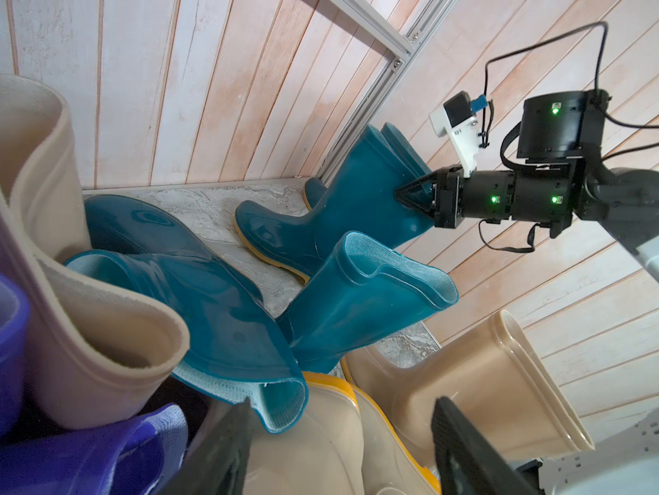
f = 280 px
[INFO] foreground pick, the point at (150, 150) vs the point at (91, 87): the point at (91, 87)
[INFO] nearer to lens (the beige boot at (309, 446) / the point at (528, 274)): the beige boot at (309, 446)
[INFO] camera-to-point at (37, 352) distance: 118 millimeters
[INFO] depth at the point at (210, 181): 574 millimeters
